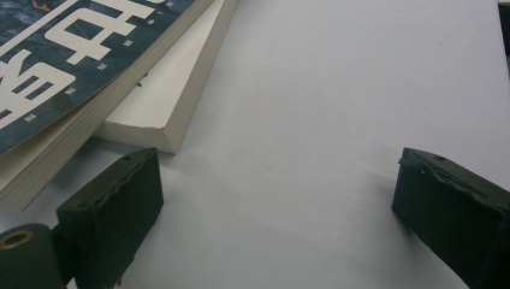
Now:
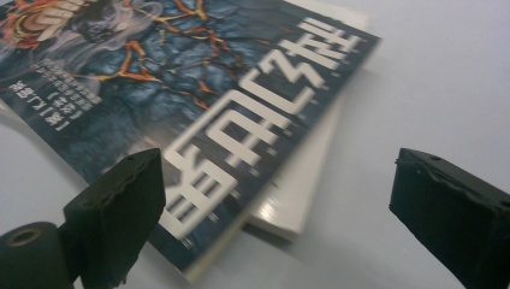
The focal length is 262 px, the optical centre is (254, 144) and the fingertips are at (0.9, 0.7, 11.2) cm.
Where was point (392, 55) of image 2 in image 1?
out of view
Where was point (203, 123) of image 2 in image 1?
[42, 25]
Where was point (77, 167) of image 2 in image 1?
out of view
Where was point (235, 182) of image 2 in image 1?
[73, 79]
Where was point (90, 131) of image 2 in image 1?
out of view
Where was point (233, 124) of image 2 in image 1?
[82, 22]
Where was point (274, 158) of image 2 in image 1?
[130, 48]
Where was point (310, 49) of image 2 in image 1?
out of view
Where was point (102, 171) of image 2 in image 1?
out of view
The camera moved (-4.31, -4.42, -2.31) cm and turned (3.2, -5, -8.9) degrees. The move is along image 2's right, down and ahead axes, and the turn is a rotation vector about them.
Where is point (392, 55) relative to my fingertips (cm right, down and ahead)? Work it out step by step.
Same point in image 1: out of view, so can't triangulate
Estimated depth ~ 20.3 cm
Right of the camera = (x - centre x) * depth / focal length = (392 - 254) * 20.3 / 262 = 10.7 cm
Down from the camera = (y - centre y) * depth / focal length = (55 - 144) * 20.3 / 262 = -6.9 cm
Offset = (right, down, depth) - fingertips = (10.7, -6.9, 20.3) - (0.9, 0.7, 11.2) = (9.8, -7.6, 9.1) cm
If I closed now, would that point be between the fingertips? no
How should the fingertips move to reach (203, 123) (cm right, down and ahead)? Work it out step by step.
Same point in image 1: (42, 25)
Lens distortion: small
Corrected for the turn = (42, 25) rotated by (-3.2, 5, 8.9) degrees = (100, 22)
Parallax in x = 100 - 203 = -103 px
Pixels from centre = 100 - 254 = -154 px
Depth = (focal length * move right - pixels from centre * move ahead) / parallax = (262 * (-4.31) - (-154) * (-2.31)) / (-103) = (-1129.22 - 355.74) / (-103) = -1484.96 / (-103) = 14.4 cm
Right of the camera = (x - centre x) * depth / focal length = (203 - 254) * 14.4 / 262 = -2.8 cm
Down from the camera = (y - centre y) * depth / focal length = (123 - 144) * 14.4 / 262 = -1.2 cm
Offset = (right, down, depth) - fingertips = (-2.8, -1.2, 14.4) - (0.9, 0.7, 11.2) = (-3.7, -1.9, 3.2) cm
If I closed now, would that point be between the fingertips? no
